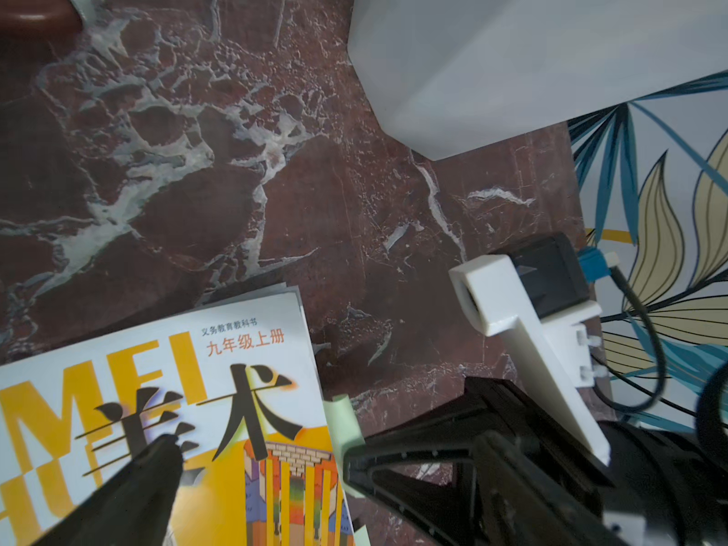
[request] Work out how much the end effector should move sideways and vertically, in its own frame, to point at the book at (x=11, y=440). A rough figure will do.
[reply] Left: 0.13 m, down: 0.03 m
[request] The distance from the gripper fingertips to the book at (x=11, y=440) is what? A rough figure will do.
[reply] 0.14 m
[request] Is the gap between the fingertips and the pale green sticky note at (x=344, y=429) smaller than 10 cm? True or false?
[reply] True
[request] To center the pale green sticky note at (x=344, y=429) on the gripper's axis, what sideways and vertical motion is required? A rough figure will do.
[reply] Right: 0.01 m, down: 0.05 m
